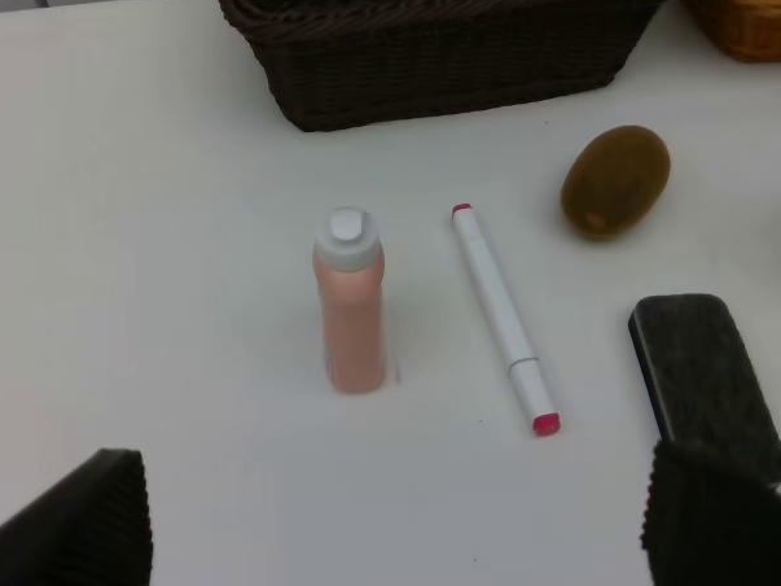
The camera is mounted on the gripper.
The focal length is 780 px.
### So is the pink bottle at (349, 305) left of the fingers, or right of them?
left

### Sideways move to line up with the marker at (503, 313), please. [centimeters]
7 right

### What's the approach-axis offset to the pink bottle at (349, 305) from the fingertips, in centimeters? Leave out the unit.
23

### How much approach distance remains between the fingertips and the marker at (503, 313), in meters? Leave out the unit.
0.30

